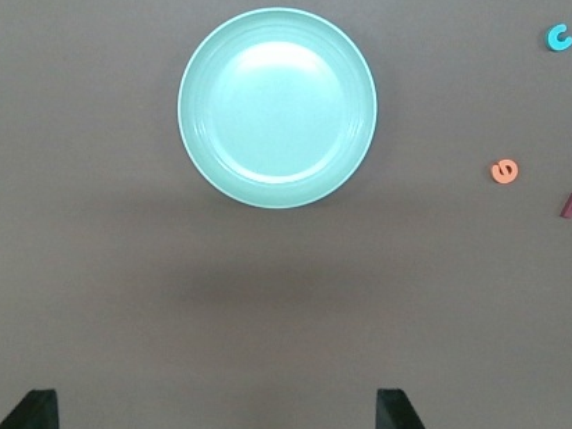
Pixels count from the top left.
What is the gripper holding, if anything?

nothing

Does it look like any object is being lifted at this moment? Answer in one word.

no

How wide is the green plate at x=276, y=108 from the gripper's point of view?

That'd be about 19.9 cm.

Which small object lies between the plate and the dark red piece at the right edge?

the orange curved piece

